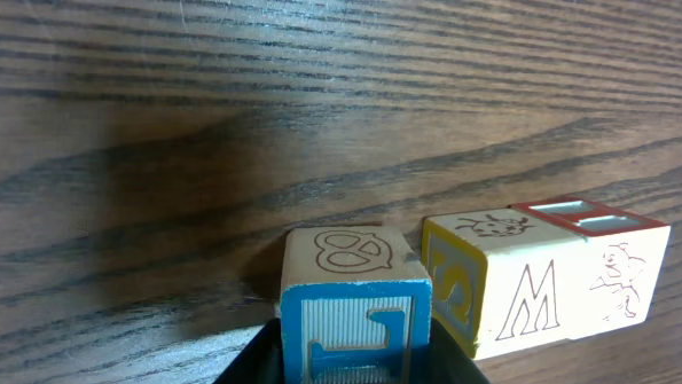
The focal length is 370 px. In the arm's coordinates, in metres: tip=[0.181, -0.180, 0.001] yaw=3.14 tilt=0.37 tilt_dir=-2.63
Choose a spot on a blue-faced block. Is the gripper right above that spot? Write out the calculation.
Blue-faced block: at (357, 284)
Going straight down, the gripper lands at: (343, 338)
Offset right in the picture: about -0.003 m
Offset up in the picture: about 0.024 m
Picture right, in the arm's axes = (cos(yaw), sin(yaw)) = (cos(3.14), sin(3.14)) = (-1.000, 0.002)
Picture up, in the arm's axes = (-sin(yaw), cos(yaw)) = (-0.002, -1.000)
Move = offset right * picture right + offset up * picture up = -0.003 * (-1.000, 0.002) + 0.024 * (-0.002, -1.000) = (0.003, -0.024) m
Target = tip + move = (0.181, -0.180) + (0.003, -0.024) = (0.184, -0.204) m
Length of the move = sqrt(0.003^2 + (-0.024)^2) = 0.024 m
Lined up (within 0.02 m)? 0.024 >= 0.02, so no
